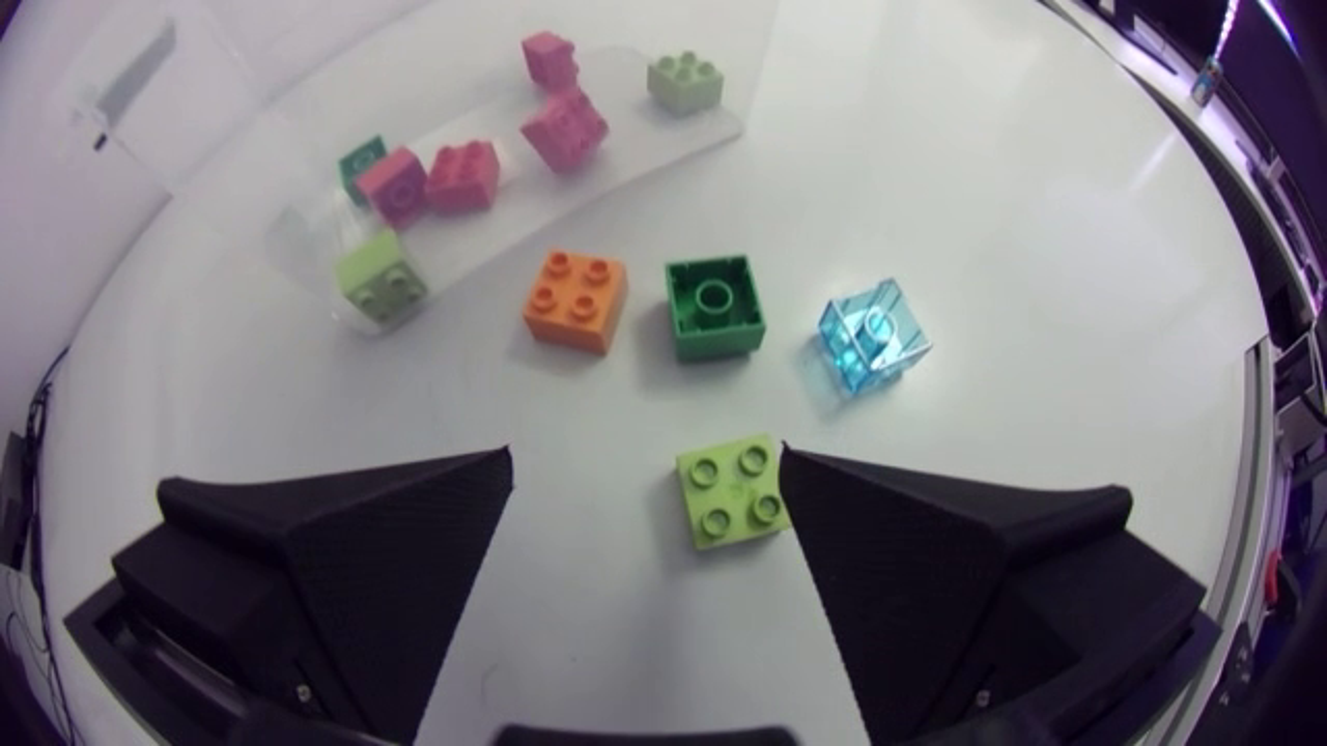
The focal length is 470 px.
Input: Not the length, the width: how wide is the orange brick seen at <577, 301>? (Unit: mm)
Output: Approximately 34 millimetres.
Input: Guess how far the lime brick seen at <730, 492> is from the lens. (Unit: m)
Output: About 0.134 metres.
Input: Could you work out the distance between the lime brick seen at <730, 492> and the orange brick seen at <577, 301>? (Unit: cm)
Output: Estimated: 8.6 centimetres.
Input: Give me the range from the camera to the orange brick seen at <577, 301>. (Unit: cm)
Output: Estimated at 17.0 centimetres.
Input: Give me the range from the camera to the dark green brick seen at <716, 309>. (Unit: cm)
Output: 17.7 centimetres from the camera.
